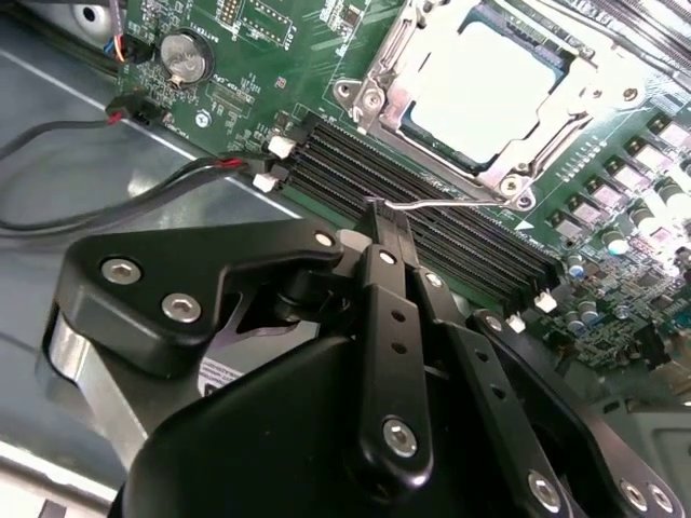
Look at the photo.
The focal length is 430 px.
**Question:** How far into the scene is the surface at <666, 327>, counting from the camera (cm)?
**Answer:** The surface at <666, 327> appears at a camera distance of 21.6 cm.

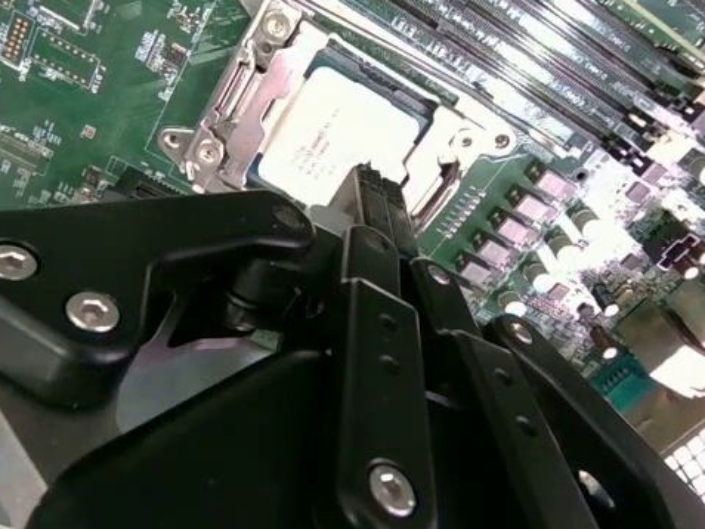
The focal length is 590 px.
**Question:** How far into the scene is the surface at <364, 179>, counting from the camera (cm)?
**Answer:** The surface at <364, 179> appears at a camera distance of 15.5 cm.

